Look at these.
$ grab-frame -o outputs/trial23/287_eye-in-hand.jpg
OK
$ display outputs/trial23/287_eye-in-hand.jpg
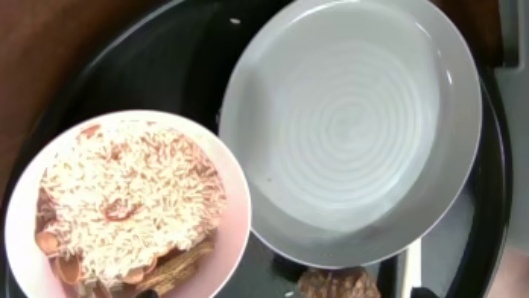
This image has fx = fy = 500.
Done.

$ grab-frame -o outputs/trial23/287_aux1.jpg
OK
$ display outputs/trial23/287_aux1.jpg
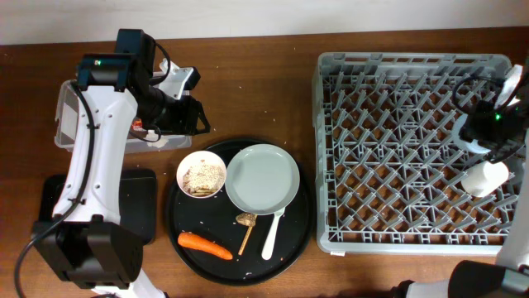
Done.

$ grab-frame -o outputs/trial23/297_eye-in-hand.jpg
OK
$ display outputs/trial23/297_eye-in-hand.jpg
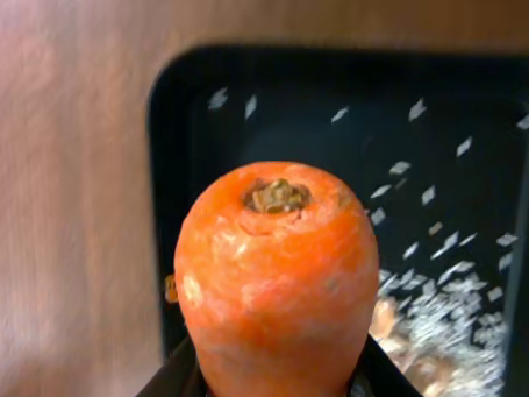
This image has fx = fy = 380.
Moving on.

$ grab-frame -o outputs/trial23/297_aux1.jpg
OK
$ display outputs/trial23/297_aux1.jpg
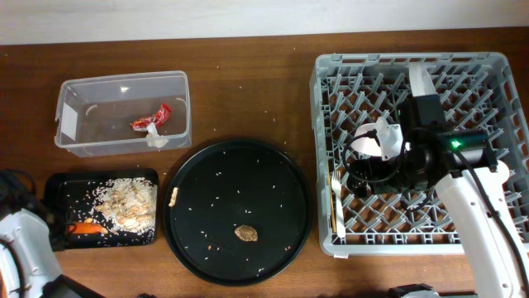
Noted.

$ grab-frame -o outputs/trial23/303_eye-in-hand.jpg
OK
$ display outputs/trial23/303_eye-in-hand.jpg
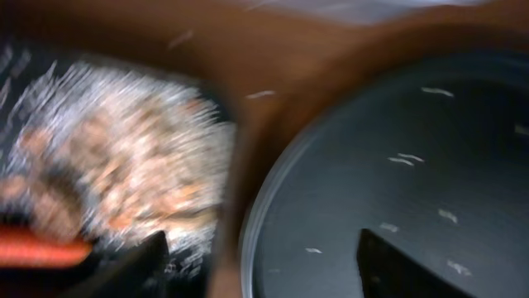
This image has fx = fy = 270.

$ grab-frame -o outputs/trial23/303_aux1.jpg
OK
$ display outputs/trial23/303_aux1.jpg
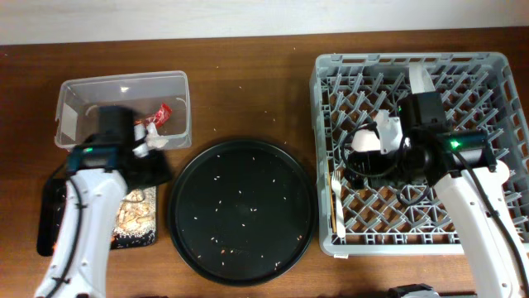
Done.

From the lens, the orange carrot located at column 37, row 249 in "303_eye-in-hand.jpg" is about 8.4 inches away.
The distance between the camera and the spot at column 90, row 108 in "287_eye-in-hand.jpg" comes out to 10.8 inches.
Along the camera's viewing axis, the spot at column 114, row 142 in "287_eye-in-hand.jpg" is 10.6 inches out.
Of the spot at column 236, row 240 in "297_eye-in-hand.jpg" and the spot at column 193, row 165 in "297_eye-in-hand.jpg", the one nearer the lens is the spot at column 236, row 240 in "297_eye-in-hand.jpg".
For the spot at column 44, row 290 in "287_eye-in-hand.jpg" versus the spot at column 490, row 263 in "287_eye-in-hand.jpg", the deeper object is the spot at column 490, row 263 in "287_eye-in-hand.jpg".
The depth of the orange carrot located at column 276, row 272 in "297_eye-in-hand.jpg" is 2.3 inches.
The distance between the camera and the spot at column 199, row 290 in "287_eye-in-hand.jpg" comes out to 11.0 inches.
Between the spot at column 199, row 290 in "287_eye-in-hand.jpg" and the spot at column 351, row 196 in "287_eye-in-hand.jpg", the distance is 4.9 inches.
